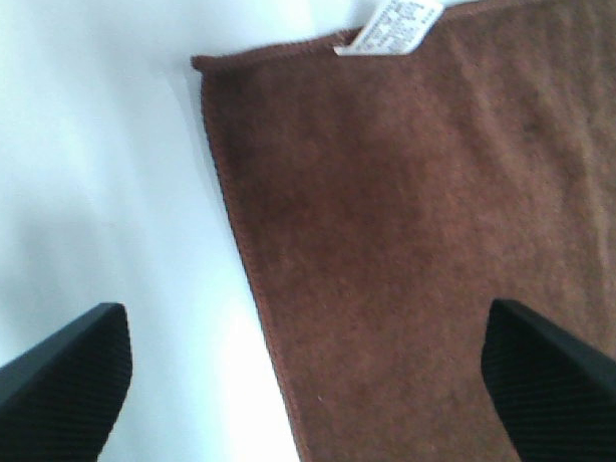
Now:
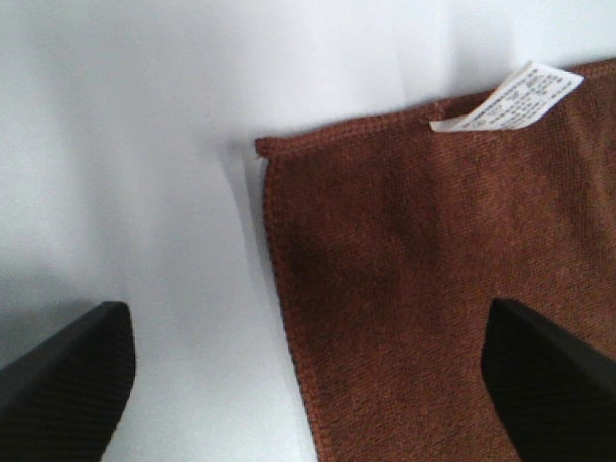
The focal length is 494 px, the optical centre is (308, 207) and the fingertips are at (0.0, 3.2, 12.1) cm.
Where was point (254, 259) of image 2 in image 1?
[201, 161]
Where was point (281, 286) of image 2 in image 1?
[226, 192]
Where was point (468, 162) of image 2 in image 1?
[369, 82]
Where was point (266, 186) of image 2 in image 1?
[203, 94]
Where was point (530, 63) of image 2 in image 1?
out of view
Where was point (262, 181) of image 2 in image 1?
[200, 92]
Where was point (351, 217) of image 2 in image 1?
[275, 125]
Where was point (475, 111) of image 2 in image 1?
[360, 35]
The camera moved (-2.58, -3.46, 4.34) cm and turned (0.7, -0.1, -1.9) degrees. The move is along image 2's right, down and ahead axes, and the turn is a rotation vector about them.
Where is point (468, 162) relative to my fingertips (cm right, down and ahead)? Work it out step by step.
Match in image 1: (369, 82)
Lens distortion: small
Corrected for the turn = (369, 82) rotated by (-0.7, 0.1, 1.9) degrees = (374, 90)
Parallax in x = 374 - 468 = -94 px
Pixels from centre = 374 - 308 = 66 px
Depth = (focal length * move right - pixels from centre * move ahead) / parallax = (494 * (-2.58) - 66 * 4.34) / (-94) = (-1274.52 - 286.44) / (-94) = -1560.96 / (-94) = 16.6 cm
Right of the camera = (x - centre x) * depth / focal length = (468 - 308) * 16.6 / 494 = 5.4 cm
Down from the camera = (y - centre y) * depth / focal length = (162 - 207) * 16.6 / 494 = -1.5 cm
From the fingertips = (right, down, depth) - fingertips = (5.4, -1.5, 16.6) - (0.0, 3.2, 12.1) = (5.4, -4.7, 4.5) cm
If I closed now, would that point be between the fingertips? no
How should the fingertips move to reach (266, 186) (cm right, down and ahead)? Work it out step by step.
Match in image 1: (203, 94)
Lens distortion: small
Corrected for the turn = (203, 94) rotated by (-0.7, 0.1, 1.9) degrees = (208, 97)
Parallax in y = 97 - 186 = -89 px
Pixels from centre = 97 - 207 = -110 px
Depth = (focal length * move down - pixels from centre * move ahead) / parallax = (494 * (-3.46) - (-110) * 4.34) / (-89) = (-1709.24 - (-477.4)) / (-89) = -1231.84 / (-89) = 13.8 cm
Right of the camera = (x - centre x) * depth / focal length = (266 - 308) * 13.8 / 494 = -1.2 cm
Down from the camera = (y - centre y) * depth / focal length = (186 - 207) * 13.8 / 494 = -0.6 cm
From the fingertips = (right, down, depth) - fingertips = (-1.2, -0.6, 13.8) - (0.0, 3.2, 12.1) = (-1.2, -3.8, 1.7) cm
If I closed now, would that point be between the fingertips? no
